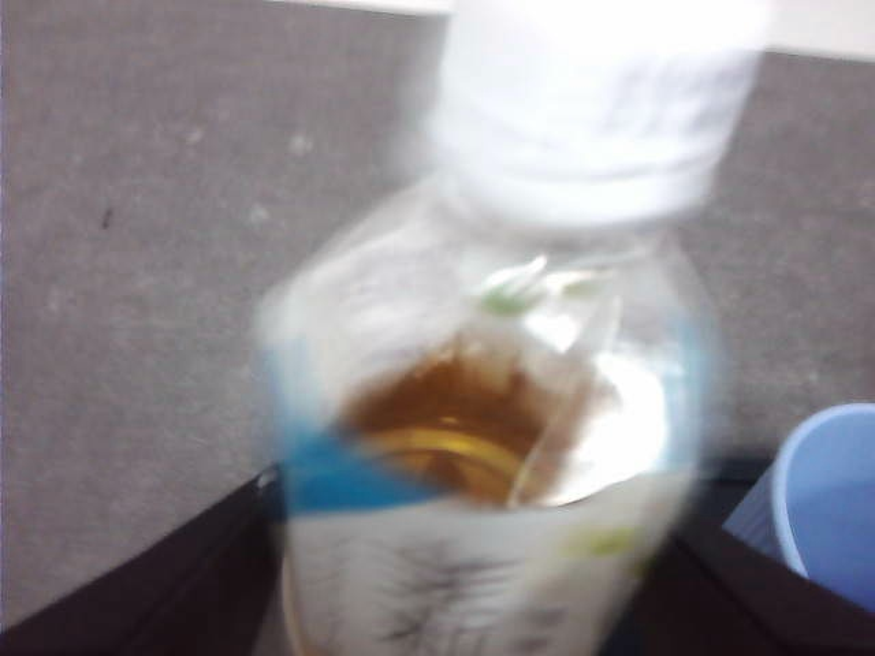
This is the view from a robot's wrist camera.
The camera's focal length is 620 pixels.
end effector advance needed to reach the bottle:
5 cm
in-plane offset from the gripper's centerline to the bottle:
1 cm right, 0 cm up
